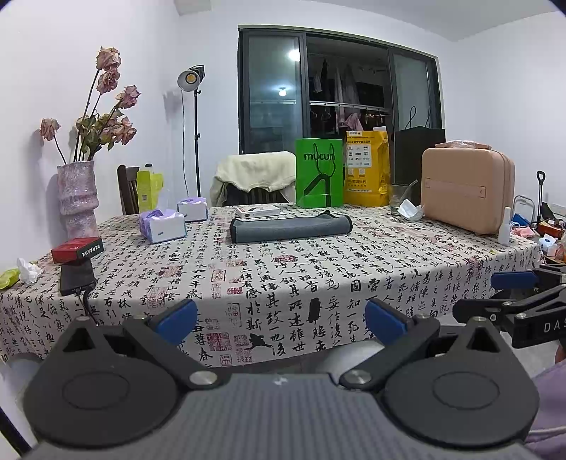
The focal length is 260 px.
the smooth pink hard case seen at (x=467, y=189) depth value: 58.6 centimeters
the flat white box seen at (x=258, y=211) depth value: 86.2 centimeters
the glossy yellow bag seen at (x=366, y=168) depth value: 98.3 centimeters
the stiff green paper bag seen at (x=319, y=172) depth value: 98.1 centimeters
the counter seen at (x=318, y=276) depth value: 41.1 centimeters
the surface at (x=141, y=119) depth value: 130.5 centimeters
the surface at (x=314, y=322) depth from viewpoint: 38.9 centimeters
